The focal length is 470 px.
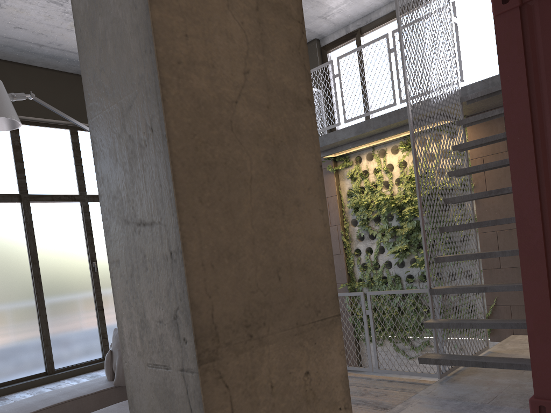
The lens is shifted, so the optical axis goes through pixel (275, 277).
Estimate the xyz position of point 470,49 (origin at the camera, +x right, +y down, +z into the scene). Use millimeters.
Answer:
(2662, -3118, 6439)

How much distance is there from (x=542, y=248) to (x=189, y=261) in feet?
9.67

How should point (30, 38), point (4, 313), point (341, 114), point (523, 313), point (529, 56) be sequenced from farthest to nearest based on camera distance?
point (341, 114) → point (4, 313) → point (30, 38) → point (523, 313) → point (529, 56)

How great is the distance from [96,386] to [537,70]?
4.67 m

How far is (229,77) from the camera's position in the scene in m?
1.13

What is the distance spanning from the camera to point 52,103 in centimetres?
785

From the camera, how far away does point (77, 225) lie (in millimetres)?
8219

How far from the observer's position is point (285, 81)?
4.19 ft

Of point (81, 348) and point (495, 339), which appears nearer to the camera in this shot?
point (495, 339)

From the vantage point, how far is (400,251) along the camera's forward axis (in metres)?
7.36

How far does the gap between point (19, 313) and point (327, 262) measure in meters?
7.44

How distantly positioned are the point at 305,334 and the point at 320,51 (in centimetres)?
792

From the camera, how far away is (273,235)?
3.95ft

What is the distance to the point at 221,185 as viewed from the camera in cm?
109

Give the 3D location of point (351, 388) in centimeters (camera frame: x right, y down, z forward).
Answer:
(84, 122, 518)

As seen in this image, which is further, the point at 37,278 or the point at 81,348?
the point at 81,348

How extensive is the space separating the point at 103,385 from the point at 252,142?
14.1 ft

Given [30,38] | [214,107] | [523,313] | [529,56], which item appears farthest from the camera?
[30,38]

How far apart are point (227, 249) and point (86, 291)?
25.8 feet

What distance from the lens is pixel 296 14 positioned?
1.33 meters

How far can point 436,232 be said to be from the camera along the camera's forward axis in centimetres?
480

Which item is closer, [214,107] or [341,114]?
[214,107]

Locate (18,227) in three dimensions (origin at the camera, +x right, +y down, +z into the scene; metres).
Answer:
(-4.10, -0.80, 7.54)
